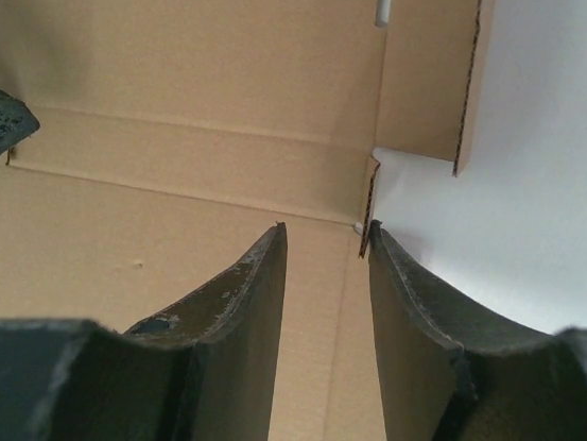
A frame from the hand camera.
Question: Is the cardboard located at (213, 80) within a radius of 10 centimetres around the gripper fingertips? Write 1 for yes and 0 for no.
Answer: 1

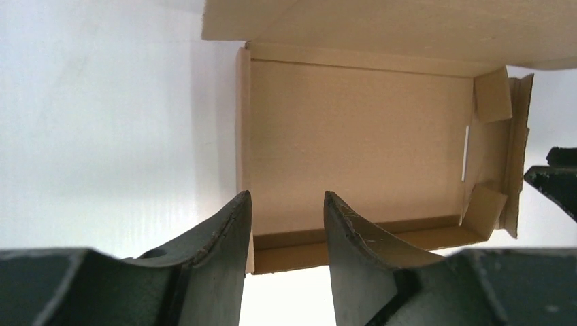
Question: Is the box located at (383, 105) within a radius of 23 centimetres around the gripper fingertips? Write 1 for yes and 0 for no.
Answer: 1

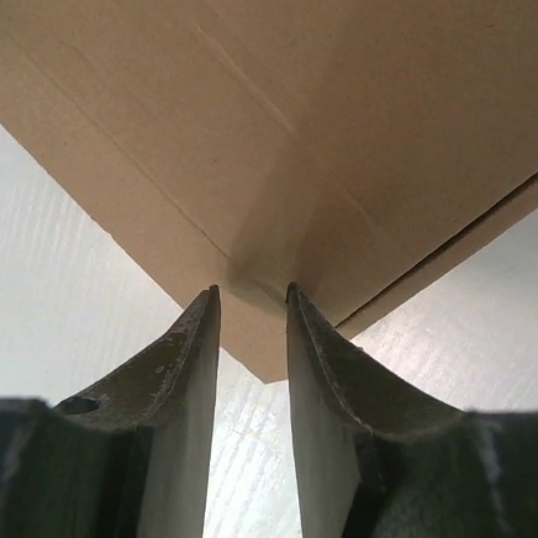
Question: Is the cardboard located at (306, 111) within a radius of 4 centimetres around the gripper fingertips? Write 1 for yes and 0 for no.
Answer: 0

